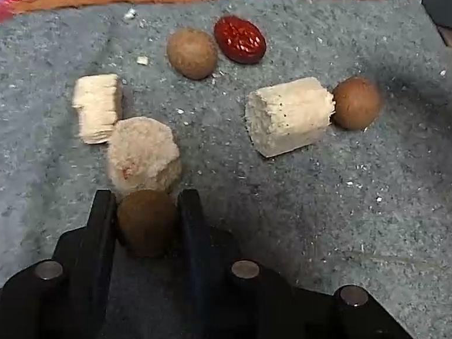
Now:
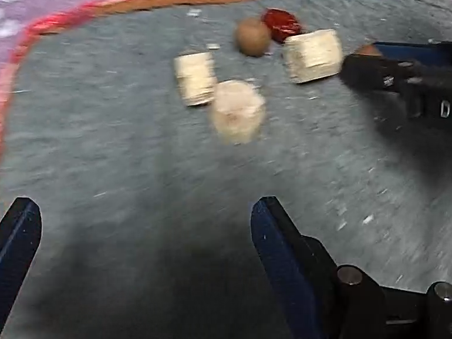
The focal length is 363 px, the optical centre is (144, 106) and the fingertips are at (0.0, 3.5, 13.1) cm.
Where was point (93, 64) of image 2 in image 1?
out of view
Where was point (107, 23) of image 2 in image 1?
[24, 23]
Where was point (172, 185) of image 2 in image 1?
[42, 249]
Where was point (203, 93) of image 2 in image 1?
[100, 131]
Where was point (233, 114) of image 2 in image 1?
[131, 169]
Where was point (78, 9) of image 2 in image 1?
[0, 3]
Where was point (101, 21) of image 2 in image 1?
[19, 20]
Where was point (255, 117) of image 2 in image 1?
[161, 177]
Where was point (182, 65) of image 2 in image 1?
[80, 91]
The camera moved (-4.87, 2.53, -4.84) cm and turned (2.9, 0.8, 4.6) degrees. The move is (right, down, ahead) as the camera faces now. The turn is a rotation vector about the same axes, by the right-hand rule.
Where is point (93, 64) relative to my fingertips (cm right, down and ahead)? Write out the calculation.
Match in image 1: out of view, so can't triangulate
Depth by eye ~ 22.6 cm
Right of the camera = (x - centre x) * depth / focal length = (93 - 144) * 22.6 / 363 = -3.2 cm
Down from the camera = (y - centre y) * depth / focal length = (64 - 106) * 22.6 / 363 = -2.6 cm
From the fingertips = (right, down, depth) - fingertips = (-3.2, -2.6, 22.6) - (0.0, 3.5, 13.1) = (-3.2, -6.1, 9.5) cm
Between the fingers? no
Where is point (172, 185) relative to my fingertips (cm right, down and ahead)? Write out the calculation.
Match in image 1: (42, 249)
Lens distortion: large, but it mostly cancels out here
Without the rotation = (42, 249) rotated by (-2.9, -0.8, -4.6) degrees = (47, 279)
Disparity in x = 47 - 172 = -125 px
Pixels from centre = 47 - 144 = -97 px
Depth = (focal length * move right - pixels from centre * move ahead) / disparity = (363 * (-4.87) - (-97) * (-4.84)) / (-125) = (-1767.81 - 469.48) / (-125) = -2237.29 / (-125) = 17.9 cm
Right of the camera = (x - centre x) * depth / focal length = (172 - 144) * 17.9 / 363 = 1.4 cm
Down from the camera = (y - centre y) * depth / focal length = (185 - 106) * 17.9 / 363 = 3.9 cm
From the fingertips = (right, down, depth) - fingertips = (1.4, 3.9, 17.9) - (0.0, 3.5, 13.1) = (1.4, 0.4, 4.8) cm
Between the fingers? no
